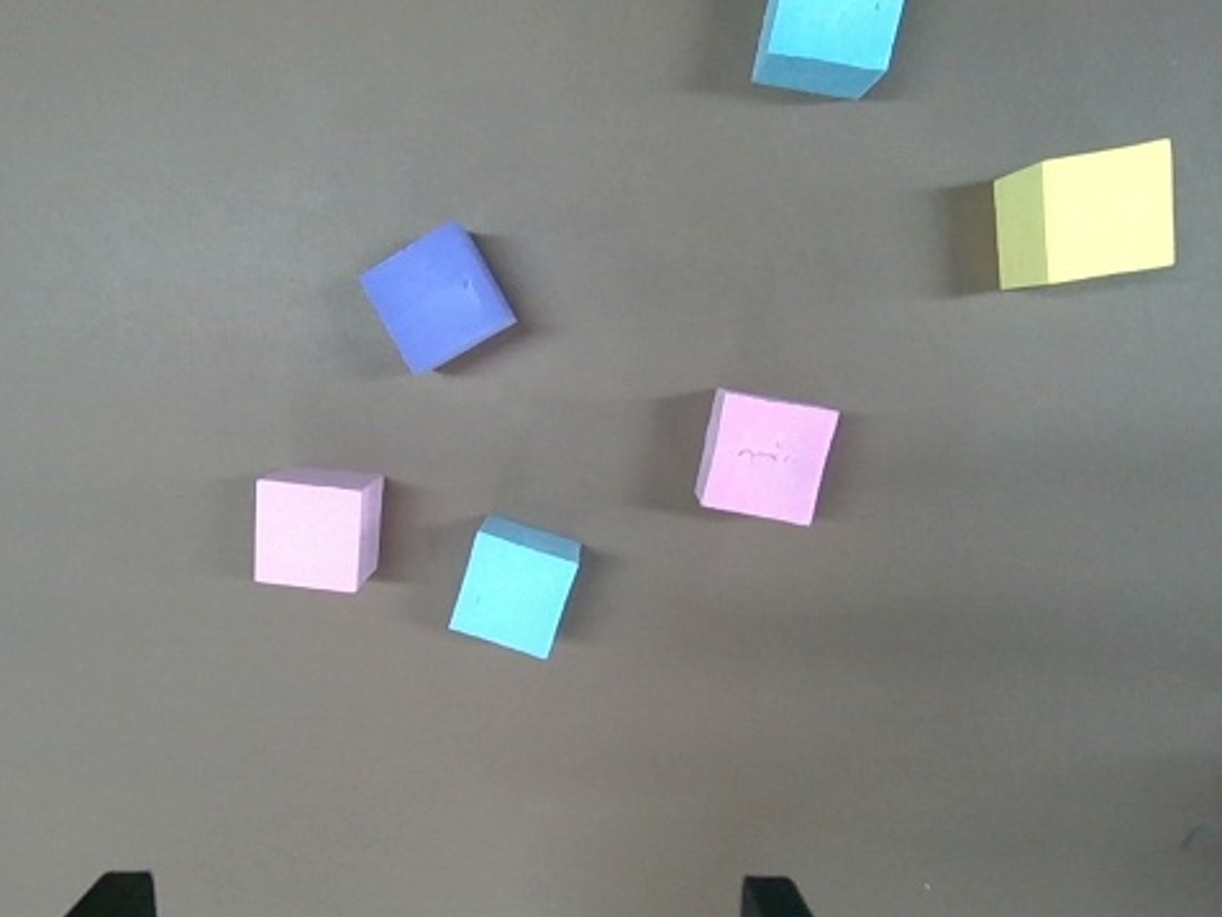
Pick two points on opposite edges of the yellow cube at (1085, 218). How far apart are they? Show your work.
True span ≈ 6.0 cm
Edges: (1076, 154), (1095, 276)
Span in pixels = √((1095 − 1076)² + (276 − 154)²) = 123 px
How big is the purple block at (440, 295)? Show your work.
True span ≈ 6.3 cm
Edges: (385, 327), (488, 269)
Span in pixels = √((488 − 385)² + (327 − 269)²) = 118 px
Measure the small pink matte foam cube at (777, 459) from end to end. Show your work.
True span ≈ 6.4 cm
Edges: (706, 446), (824, 469)
Span in pixels = √((824 − 706)² + (469 − 446)²) = 120 px
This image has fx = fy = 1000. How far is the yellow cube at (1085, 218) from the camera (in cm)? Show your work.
Distance = focal length × true span ÷ span in pixels = 1000 × 6.0 ÷ 123 = 48.8 cm
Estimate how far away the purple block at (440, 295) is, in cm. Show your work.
Distance = focal length × true span ÷ span in pixels = 1000 × 6.3 ÷ 118 = 53.4 cm
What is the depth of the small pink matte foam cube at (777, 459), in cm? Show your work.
Distance = focal length × true span ÷ span in pixels = 1000 × 6.4 ÷ 120 = 53.3 cm
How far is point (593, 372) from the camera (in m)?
0.592
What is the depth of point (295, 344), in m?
0.604
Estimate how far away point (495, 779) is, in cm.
65.4
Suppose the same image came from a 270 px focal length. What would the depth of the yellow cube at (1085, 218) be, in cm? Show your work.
Distance = focal length × true span ÷ span in pixels = 270 × 6.0 ÷ 123 = 13.2 cm
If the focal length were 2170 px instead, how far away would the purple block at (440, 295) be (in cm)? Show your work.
Distance = focal length × true span ÷ span in pixels = 2170 × 6.3 ÷ 118 = 115.9 cm
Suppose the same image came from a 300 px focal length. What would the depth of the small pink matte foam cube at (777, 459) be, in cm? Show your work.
Distance = focal length × true span ÷ span in pixels = 300 × 6.4 ÷ 120 = 16.0 cm
